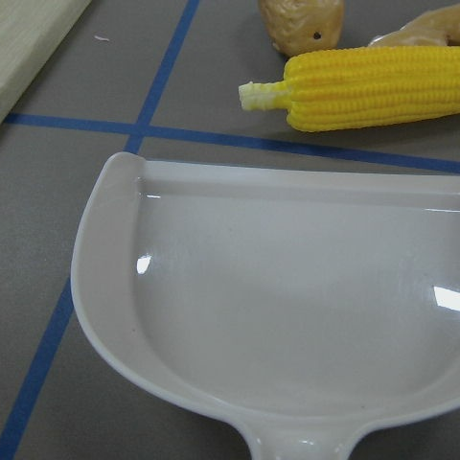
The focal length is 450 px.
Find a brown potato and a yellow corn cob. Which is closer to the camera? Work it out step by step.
Brown potato: pixel (301, 26), depth ~ 31.1 cm
Yellow corn cob: pixel (364, 86), depth ~ 27.7 cm
Compare the depths: 27.7 < 31.1
Closer to the camera: yellow corn cob
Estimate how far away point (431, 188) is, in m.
0.279
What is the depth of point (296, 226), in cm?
26.8
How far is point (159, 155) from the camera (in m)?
0.299
